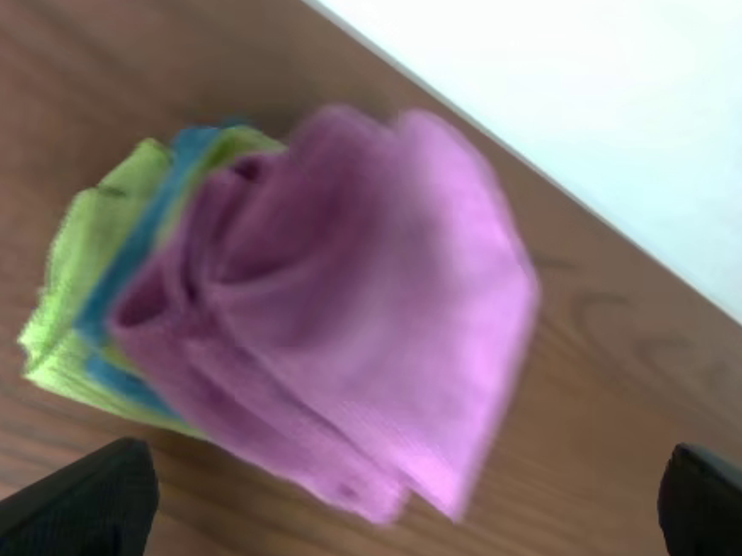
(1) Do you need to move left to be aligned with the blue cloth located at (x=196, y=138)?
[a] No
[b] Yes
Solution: b
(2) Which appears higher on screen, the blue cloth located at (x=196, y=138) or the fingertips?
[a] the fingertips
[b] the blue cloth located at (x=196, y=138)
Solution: b
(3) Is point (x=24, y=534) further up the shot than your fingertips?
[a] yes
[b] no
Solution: b
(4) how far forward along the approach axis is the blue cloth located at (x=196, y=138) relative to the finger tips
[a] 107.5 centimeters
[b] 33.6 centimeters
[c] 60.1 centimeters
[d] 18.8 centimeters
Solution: d
